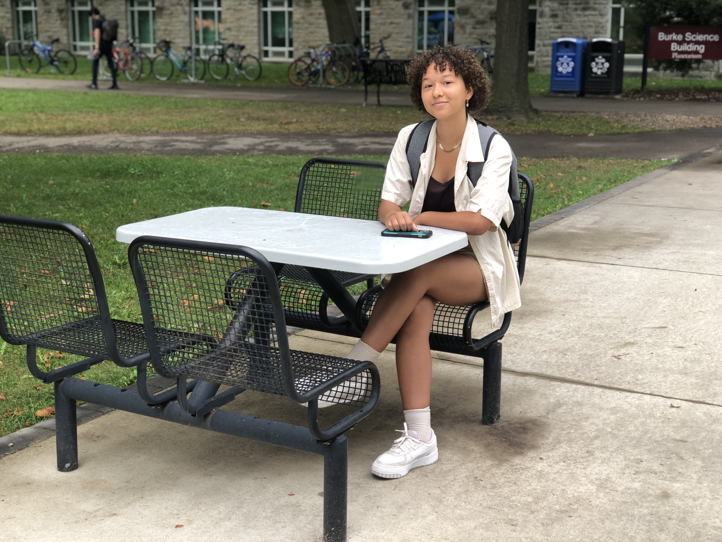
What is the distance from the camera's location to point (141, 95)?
19.9 m

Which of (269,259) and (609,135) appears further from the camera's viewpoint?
(609,135)

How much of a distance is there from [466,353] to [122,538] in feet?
4.78

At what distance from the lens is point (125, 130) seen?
45.0ft

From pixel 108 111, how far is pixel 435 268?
1442cm

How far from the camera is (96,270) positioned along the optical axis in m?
2.71

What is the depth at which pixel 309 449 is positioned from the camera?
2.71 m

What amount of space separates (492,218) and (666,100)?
17606 mm

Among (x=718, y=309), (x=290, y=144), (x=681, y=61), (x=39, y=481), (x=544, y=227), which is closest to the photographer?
(x=39, y=481)

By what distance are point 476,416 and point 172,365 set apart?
146cm

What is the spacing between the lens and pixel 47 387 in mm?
4098

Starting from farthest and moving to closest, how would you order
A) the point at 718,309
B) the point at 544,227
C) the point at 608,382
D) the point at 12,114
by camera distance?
the point at 12,114, the point at 544,227, the point at 718,309, the point at 608,382

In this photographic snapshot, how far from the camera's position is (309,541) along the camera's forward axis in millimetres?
2717

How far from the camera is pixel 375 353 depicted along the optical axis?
3225 millimetres

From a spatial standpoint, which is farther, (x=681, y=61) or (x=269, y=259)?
(x=681, y=61)

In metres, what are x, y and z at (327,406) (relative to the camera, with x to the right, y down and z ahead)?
(-0.14, 0.54, 3.46)

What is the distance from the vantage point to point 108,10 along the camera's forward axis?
3678cm

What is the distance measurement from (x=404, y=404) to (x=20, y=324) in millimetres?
1411

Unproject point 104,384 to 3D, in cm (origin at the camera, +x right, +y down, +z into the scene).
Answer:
(-93, 41, 312)

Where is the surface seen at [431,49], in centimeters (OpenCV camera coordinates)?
(29, -90, 351)

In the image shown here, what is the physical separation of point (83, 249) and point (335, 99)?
56.2ft

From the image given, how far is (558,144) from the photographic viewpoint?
1243 centimetres

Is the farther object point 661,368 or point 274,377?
point 661,368
